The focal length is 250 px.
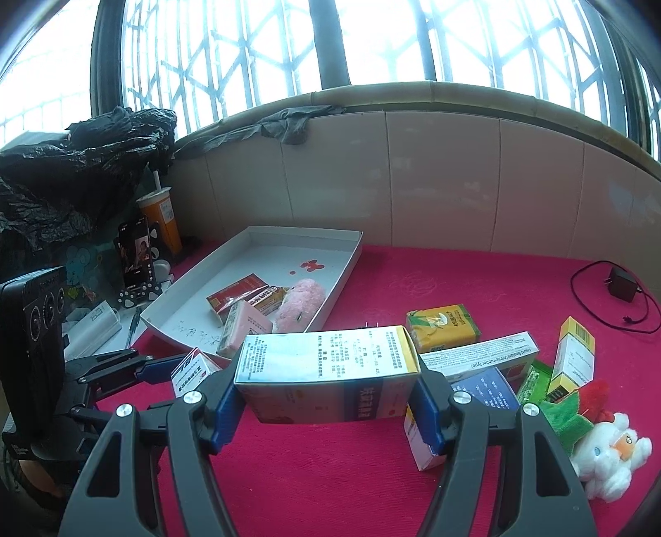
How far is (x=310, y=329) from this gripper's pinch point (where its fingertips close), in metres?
0.14

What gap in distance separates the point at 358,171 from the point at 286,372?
0.41 meters

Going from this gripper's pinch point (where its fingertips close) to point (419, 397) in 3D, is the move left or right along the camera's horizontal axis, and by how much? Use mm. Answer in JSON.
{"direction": "right", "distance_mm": 33}

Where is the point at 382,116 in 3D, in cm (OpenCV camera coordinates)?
(9.1, -27.2, 35.2)

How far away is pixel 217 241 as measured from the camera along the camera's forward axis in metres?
0.59

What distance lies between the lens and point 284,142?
15.64 inches

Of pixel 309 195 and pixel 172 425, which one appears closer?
pixel 172 425

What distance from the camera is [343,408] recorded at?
9.3cm

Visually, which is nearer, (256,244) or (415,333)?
(415,333)

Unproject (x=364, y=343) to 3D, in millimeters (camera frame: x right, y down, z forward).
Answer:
(14, 24, 95)

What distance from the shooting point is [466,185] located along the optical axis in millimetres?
370

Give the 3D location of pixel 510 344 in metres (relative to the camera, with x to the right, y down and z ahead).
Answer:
(0.172, 0.060, 0.189)

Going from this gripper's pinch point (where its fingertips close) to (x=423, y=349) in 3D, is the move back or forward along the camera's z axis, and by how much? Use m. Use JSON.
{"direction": "forward", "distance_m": 0.105}

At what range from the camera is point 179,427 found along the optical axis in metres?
0.06

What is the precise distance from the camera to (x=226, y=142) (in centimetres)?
45.0

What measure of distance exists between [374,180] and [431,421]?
41.6 centimetres

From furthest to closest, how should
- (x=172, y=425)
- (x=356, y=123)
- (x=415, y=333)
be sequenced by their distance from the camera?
(x=356, y=123) → (x=415, y=333) → (x=172, y=425)

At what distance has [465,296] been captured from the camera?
32.2cm

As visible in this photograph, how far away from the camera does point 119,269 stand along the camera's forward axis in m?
0.41

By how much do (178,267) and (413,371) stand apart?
0.55 metres

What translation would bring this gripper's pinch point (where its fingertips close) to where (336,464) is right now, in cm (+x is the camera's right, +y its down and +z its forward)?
(0.6, 11.5, 4.1)

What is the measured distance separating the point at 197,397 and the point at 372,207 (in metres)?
0.43

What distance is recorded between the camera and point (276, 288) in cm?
34.4

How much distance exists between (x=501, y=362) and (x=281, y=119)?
497 millimetres

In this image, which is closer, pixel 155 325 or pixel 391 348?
pixel 391 348

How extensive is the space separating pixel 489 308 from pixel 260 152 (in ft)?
1.58

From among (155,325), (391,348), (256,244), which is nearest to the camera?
(391,348)
